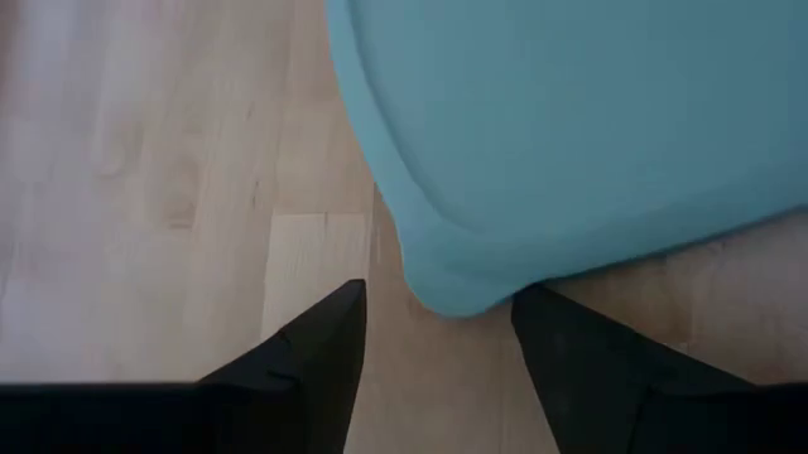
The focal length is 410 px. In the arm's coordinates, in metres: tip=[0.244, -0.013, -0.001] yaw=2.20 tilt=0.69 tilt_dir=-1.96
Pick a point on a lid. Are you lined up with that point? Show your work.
Lid: pixel (461, 284)
Where the gripper would land if lowered vertically: (448, 301)
Gap right in the picture: about 0.004 m
Gap up in the picture: about 0.005 m
Picture right, in the arm's axes = (cos(yaw), sin(yaw)) = (cos(2.20), sin(2.20)) = (-0.589, 0.808)
Picture up, in the arm's axes = (-sin(yaw), cos(yaw)) = (-0.808, -0.589)
Move = gap right * picture right + gap up * picture up = 0.004 * (-0.589, 0.808) + 0.005 * (-0.808, -0.589) = (-0.006, 0.000) m
New position = tip + move = (0.244, -0.013) + (-0.006, 0.000) = (0.238, -0.013) m
Distance to move = sqrt((-0.006)^2 + 0.000^2) = 0.006 m
Lined up (within 0.02 m)? 0.006 < 0.02, so yes
